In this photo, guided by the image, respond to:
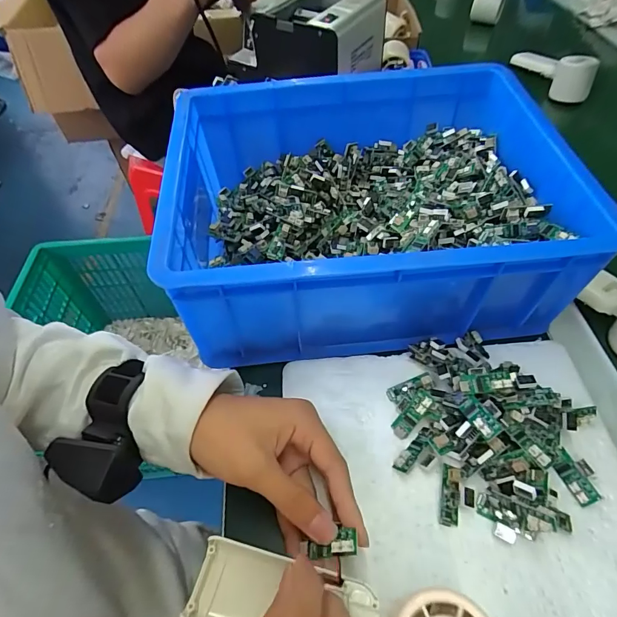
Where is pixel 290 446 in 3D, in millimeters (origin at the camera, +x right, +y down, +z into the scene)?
(-12, 97, 278)

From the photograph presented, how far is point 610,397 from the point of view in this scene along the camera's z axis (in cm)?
32.3

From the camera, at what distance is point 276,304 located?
0.30 m

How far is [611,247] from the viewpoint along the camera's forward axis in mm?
264

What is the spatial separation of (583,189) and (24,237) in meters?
2.01

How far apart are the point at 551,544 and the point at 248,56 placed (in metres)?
0.62

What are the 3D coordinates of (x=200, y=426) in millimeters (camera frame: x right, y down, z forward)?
(-69, 76, 258)

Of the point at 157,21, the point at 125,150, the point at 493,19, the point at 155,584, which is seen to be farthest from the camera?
the point at 125,150

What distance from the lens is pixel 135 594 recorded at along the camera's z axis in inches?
13.40

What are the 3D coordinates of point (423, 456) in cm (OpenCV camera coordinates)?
(8.5, 10.8, 28.8)

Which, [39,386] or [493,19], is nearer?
[39,386]

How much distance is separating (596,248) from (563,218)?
5.7 centimetres

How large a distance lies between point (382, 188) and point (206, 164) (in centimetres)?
19.2

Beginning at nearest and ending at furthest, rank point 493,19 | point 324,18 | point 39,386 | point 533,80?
1. point 39,386
2. point 324,18
3. point 533,80
4. point 493,19

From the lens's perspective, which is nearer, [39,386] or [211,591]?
[211,591]

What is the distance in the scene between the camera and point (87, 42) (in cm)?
66.0

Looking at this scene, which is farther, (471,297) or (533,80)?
(533,80)

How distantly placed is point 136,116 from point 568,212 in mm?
867

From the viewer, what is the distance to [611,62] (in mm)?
839

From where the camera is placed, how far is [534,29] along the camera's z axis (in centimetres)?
105.5

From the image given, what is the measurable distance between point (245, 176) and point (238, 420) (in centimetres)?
30.9

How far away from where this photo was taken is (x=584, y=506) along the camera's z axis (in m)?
0.27

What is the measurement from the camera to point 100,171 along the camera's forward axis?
5.733ft
